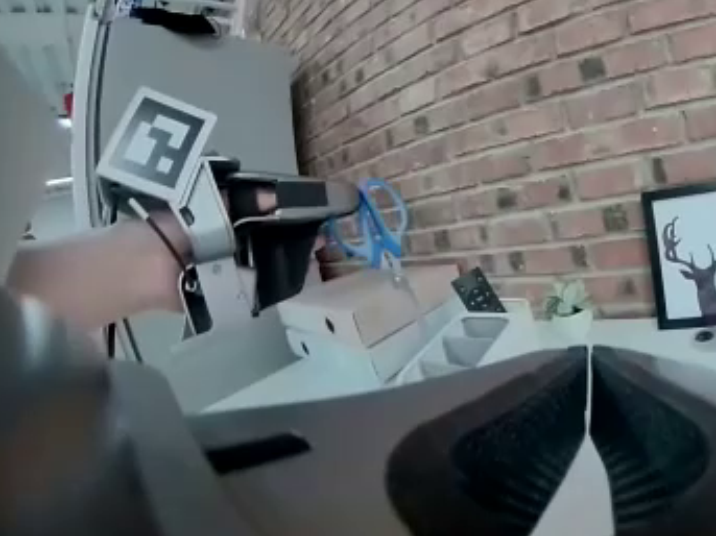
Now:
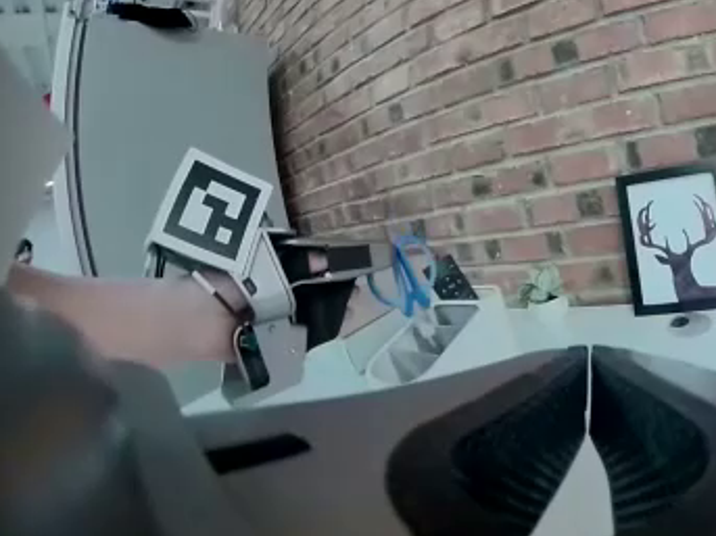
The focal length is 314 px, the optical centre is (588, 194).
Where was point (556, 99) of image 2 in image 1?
[582, 115]
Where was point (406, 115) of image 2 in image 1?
[431, 128]
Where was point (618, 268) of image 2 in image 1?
[643, 282]
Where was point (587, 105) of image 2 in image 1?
[614, 121]
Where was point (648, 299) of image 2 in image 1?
[672, 313]
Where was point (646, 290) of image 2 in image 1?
[670, 305]
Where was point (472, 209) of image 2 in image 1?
[497, 222]
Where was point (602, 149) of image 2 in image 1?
[628, 164]
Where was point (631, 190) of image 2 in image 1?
[656, 206]
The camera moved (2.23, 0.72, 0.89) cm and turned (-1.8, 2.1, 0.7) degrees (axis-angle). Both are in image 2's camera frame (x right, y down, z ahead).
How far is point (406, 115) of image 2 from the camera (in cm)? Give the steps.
In image 1: (431, 128)
Lens distortion: too large to triangulate
Depth by eye ≈ 56.0 cm
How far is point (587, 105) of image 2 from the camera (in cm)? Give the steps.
In image 1: (614, 121)
Lens distortion: small
Corrected for the turn = (614, 121) rotated by (1.8, -2.1, -0.7) degrees = (602, 110)
Disparity in x = 602 − 587 = 15 px
Pixels from centre = 602 − 588 = 14 px
Depth = (focal length × move right − pixels from centre × move ahead) ÷ disparity = (314 × 2.23 − 14 × 0.89) ÷ 15 = (700.22 − 12.46) ÷ 15 = 687.76 ÷ 15 = 45.9 cm
